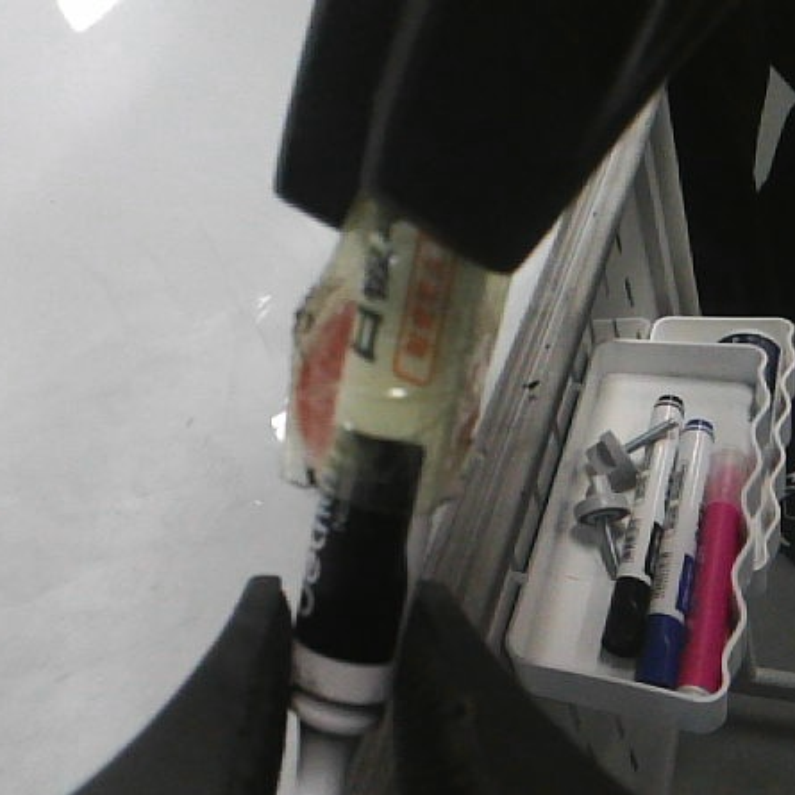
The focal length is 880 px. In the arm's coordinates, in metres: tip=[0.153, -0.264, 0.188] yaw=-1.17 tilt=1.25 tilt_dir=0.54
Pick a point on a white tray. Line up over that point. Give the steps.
White tray: at (656, 538)
Spot straight below the gripper: (348, 643)
Error right in the image: about 0.054 m
Error up in the image: about 0.193 m
Image right, in the arm's axes = (cos(yaw), sin(yaw)) = (cos(-1.17), sin(-1.17)) = (0.390, -0.921)
Image up, in the arm's axes = (-sin(yaw), cos(yaw)) = (0.921, 0.390)
Move = error right * image right + error up * image up = 0.054 * (0.390, -0.921) + 0.193 * (0.921, 0.390) = (0.199, 0.026) m
New position = tip + move = (0.153, -0.264) + (0.199, 0.026) = (0.352, -0.238) m
Distance to move = sqrt(0.199^2 + 0.026^2) = 0.201 m
Already lined up (within 0.02 m)? 0.201 >= 0.02, so no
